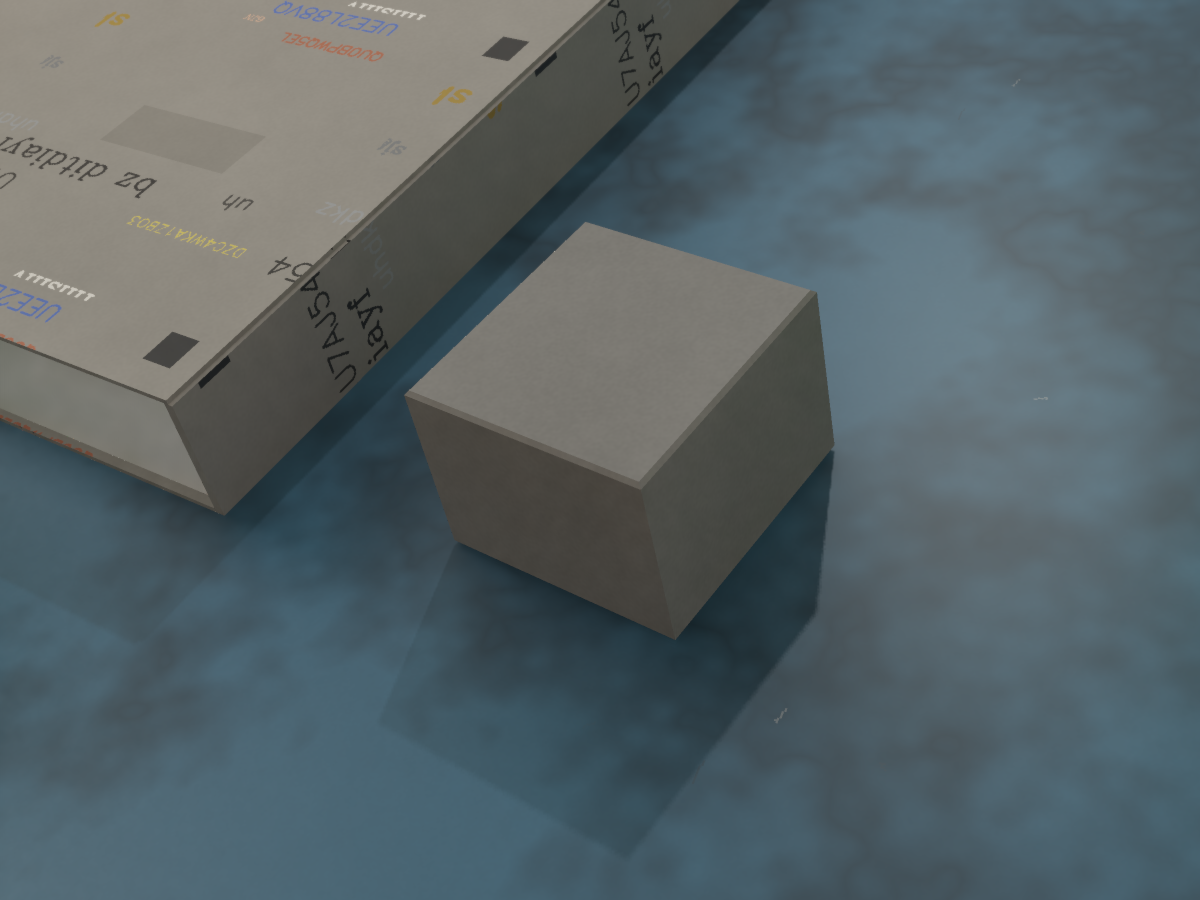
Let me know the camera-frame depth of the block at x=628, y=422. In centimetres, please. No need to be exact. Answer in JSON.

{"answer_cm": 25}

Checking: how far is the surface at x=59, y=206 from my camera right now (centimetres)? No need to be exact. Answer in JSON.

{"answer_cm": 33}

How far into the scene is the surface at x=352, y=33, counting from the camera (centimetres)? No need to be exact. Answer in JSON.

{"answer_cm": 36}

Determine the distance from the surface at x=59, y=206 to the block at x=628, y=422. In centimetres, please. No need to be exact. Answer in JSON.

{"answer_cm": 14}

